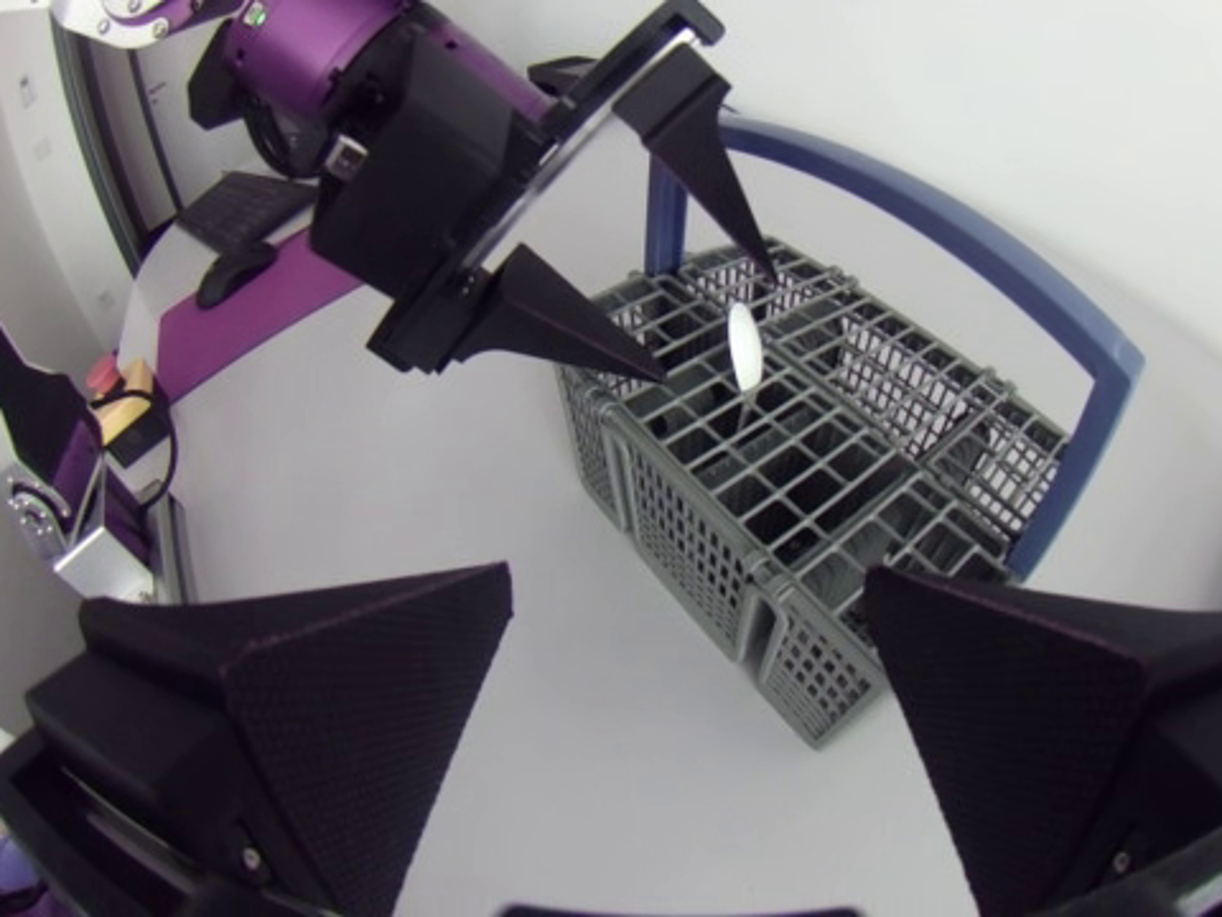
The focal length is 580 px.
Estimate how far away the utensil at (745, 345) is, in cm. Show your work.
Physical size ≈ 3.8 cm
Edge pixels: (737, 300), (754, 396)
Size in the image = √((754 - 737)² + (396 - 300)²) = 97 px
Depth = focal length × physical size / size in the image = 580 × 3.8 / 97 = 22.7 cm
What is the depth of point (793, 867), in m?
0.204
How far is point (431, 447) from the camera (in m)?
0.370
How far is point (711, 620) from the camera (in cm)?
26.6
